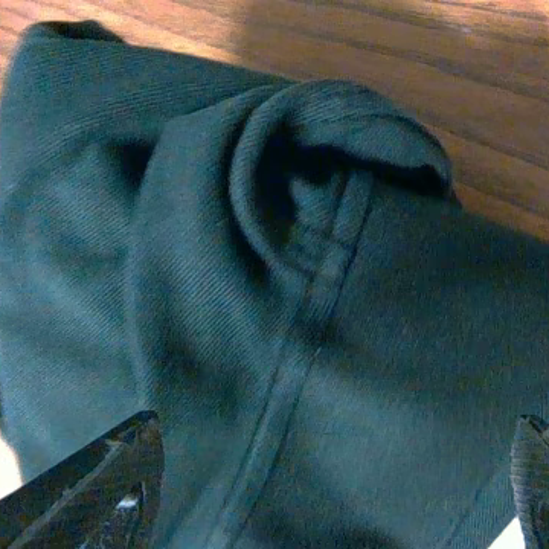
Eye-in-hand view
Which way, and how far, should the hand shift sideways to be centered on the black garment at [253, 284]? Roughly is fine.
Answer: 23 mm left, roughly.
After going 30 mm forward, am I still short of the black garment? Return a boolean.
Answer: True
